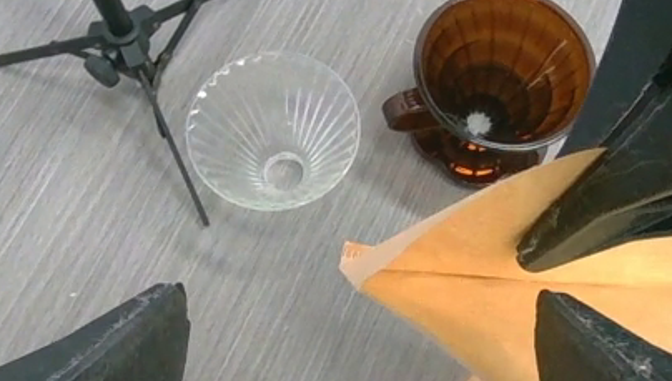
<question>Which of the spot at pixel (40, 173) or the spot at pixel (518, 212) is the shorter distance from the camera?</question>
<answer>the spot at pixel (518, 212)</answer>
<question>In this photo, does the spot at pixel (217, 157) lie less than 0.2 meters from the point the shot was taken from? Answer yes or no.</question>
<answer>no</answer>
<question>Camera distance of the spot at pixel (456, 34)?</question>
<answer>0.439 meters</answer>
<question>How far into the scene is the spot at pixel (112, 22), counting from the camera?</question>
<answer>0.414 meters</answer>
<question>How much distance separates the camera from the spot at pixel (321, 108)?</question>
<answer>0.430 meters</answer>
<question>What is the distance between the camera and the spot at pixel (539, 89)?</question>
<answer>0.449 meters</answer>
